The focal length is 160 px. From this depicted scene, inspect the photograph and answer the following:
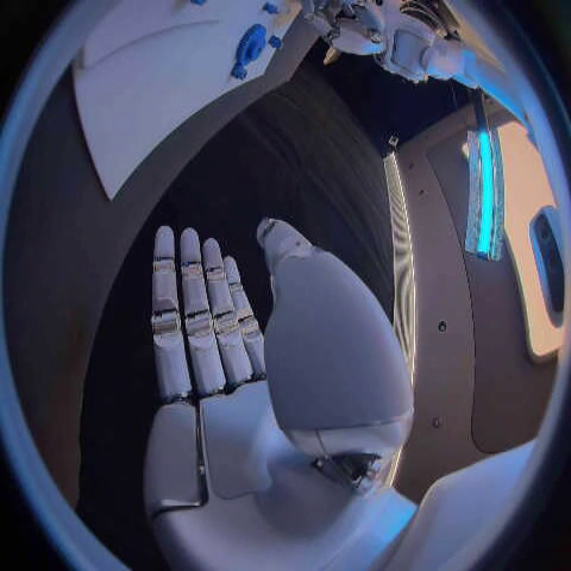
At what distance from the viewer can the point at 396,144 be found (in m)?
1.74

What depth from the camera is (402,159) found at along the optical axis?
1.73 metres

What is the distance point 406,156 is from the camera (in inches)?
66.02
